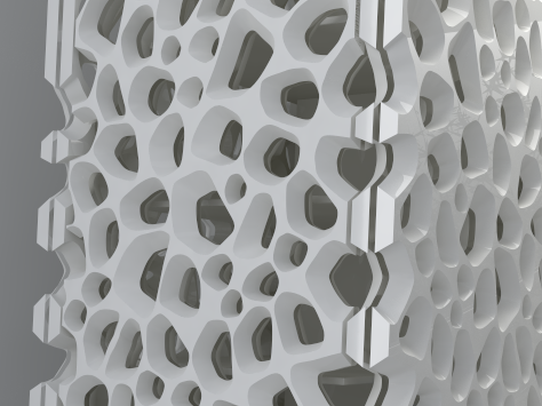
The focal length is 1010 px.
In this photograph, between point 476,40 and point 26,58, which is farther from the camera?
point 26,58

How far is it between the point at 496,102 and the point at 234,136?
1160 mm

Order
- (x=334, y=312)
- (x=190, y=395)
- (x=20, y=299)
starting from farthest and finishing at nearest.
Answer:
(x=20, y=299) > (x=190, y=395) > (x=334, y=312)

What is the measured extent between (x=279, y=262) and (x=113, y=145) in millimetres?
731

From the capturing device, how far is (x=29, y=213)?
4.44 m

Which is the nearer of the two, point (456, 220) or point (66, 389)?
point (456, 220)

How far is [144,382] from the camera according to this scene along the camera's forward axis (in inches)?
113

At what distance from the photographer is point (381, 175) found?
103 inches

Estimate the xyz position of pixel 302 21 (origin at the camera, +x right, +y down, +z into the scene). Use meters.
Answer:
(0.08, -0.47, 2.69)

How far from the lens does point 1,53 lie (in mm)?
4366

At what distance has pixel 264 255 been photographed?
8.67 ft

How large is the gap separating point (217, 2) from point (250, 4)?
16 cm

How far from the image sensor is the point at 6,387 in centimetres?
431

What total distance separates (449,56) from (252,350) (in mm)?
1001

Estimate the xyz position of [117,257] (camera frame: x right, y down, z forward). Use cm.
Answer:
(-44, 16, 296)

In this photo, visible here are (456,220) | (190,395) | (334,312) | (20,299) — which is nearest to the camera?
(334,312)

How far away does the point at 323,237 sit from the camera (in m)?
2.54

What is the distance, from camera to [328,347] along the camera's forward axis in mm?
2494

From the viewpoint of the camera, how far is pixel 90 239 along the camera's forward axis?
9.97 feet

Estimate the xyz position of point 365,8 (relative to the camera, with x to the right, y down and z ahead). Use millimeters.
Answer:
(234, -477, 2541)

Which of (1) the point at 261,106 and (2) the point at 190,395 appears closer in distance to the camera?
(1) the point at 261,106

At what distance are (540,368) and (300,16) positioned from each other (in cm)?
143

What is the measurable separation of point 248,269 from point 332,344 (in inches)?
12.9
